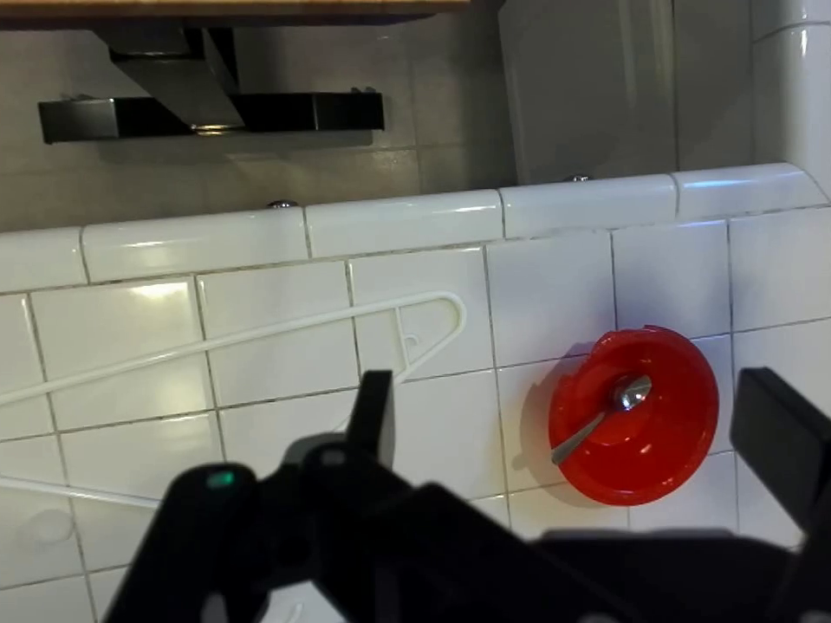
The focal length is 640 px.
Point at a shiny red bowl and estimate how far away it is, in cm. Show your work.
Pixel: (657, 458)
Edge pixels: (571, 484), (699, 351)
Span in the image = sqrt((699 - 571)^2 + (484 - 351)^2) = 185 px
Actual span ≈ 15.2 cm
Depth = focal length * actual span / span in the image = 640 * 15.2 / 185 = 52.6 cm
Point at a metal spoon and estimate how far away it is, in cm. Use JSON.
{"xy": [632, 396], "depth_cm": 54.1}
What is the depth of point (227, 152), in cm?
124.0
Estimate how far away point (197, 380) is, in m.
0.477
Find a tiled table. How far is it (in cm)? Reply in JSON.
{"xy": [557, 293], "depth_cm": 52.3}
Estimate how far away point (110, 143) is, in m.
1.196
